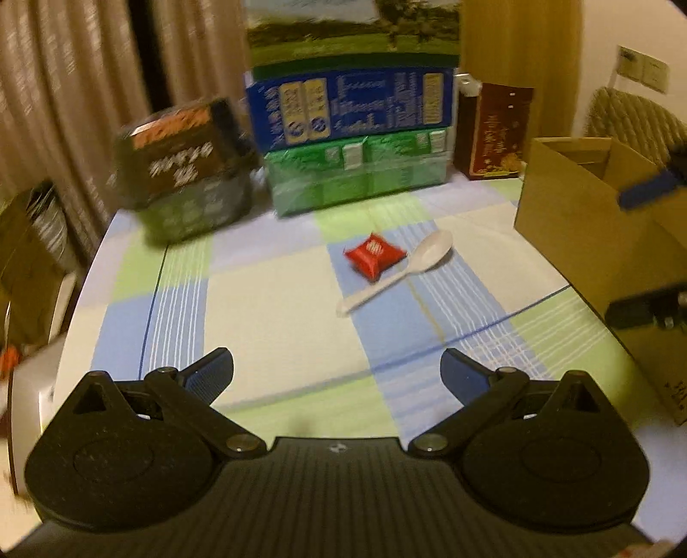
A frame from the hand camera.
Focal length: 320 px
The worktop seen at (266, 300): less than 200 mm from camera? No.
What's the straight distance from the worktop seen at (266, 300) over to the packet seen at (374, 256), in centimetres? Roughly 12.2 cm.
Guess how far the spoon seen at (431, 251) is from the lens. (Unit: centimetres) Roughly 34.4 cm.
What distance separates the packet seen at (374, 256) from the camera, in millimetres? Roughly 332 mm.
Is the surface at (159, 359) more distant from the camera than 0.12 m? Yes.
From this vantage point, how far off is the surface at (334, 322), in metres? Roughly 0.302 m.
